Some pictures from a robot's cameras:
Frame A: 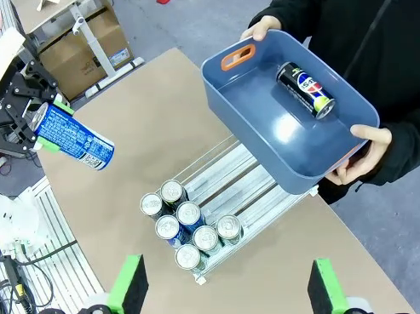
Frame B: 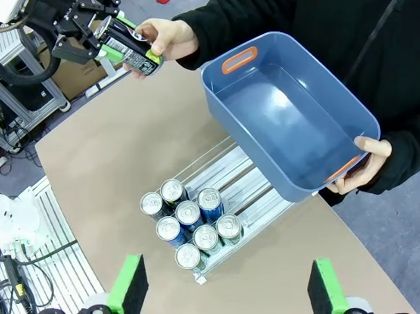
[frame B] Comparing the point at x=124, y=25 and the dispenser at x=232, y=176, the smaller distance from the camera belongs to the point at x=124, y=25.
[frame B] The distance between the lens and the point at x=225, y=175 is 0.80m.
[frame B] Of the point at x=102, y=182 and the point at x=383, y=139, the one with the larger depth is the point at x=102, y=182.
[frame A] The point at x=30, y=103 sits 0.38m from the camera.
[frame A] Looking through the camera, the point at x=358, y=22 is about 0.51m away.
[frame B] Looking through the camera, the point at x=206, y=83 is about 0.53m away.
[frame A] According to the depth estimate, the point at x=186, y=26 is 2.27m from the camera.
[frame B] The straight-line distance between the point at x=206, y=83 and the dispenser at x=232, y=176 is 0.33m.
